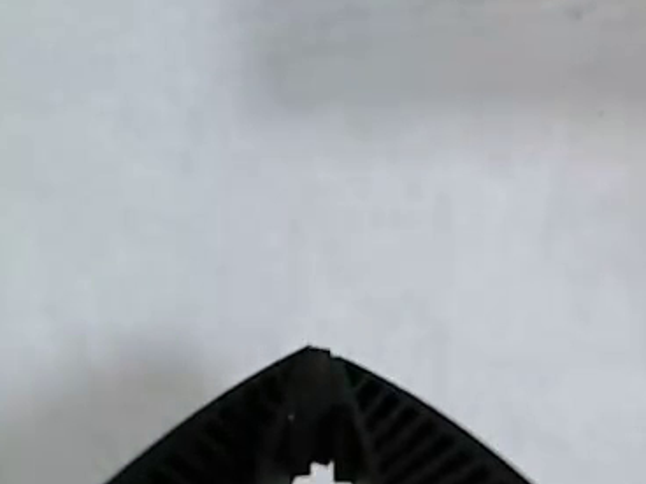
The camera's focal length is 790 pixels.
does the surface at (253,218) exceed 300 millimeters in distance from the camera No.
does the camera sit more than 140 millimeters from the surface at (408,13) Yes.
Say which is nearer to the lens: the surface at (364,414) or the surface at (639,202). The nearer one is the surface at (364,414).
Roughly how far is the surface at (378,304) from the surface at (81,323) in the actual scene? It's about 64 millimeters.
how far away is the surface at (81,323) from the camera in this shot That's 175 millimeters.
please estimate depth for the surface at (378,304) 172 millimeters or so.
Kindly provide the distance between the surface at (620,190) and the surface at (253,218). approx 85 millimeters
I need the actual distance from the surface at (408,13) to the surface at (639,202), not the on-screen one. That's roughly 75 millimeters.
